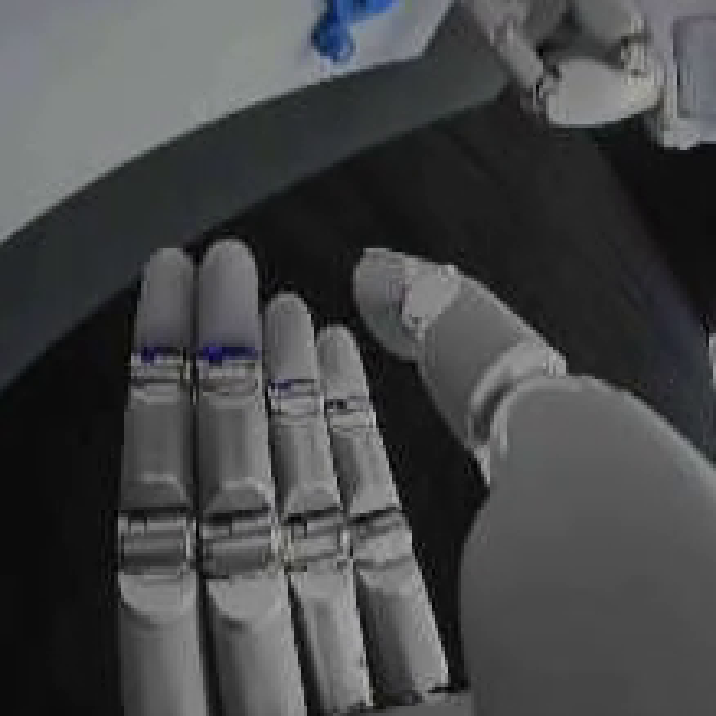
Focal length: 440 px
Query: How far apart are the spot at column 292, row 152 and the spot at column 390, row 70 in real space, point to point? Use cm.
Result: 11.4
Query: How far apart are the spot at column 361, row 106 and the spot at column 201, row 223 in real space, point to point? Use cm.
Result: 17.7
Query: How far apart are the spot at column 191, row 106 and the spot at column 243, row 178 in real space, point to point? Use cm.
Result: 11.8
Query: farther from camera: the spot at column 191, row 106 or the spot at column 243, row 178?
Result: spot at column 243, row 178
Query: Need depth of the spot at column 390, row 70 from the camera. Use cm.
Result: 39.1
